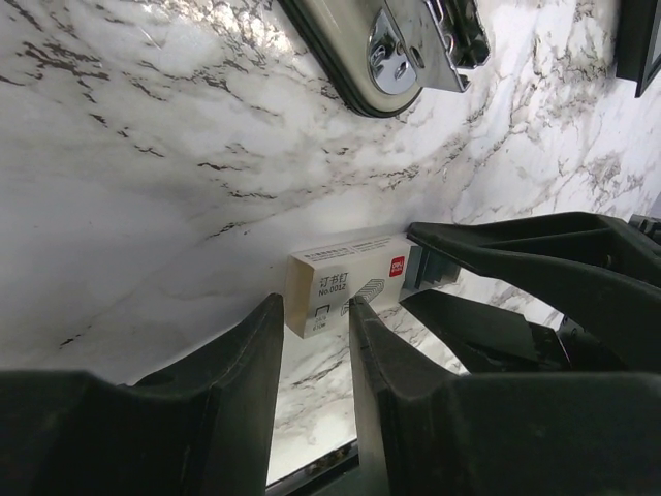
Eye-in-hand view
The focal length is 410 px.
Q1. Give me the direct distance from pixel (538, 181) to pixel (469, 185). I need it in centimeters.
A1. 9.4

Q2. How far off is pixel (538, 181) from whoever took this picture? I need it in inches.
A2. 11.0

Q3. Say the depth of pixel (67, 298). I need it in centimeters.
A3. 10.4

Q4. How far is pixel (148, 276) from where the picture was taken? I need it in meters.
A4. 0.116

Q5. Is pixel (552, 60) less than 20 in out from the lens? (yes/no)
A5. yes

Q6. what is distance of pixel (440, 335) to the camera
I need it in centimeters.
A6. 18.1

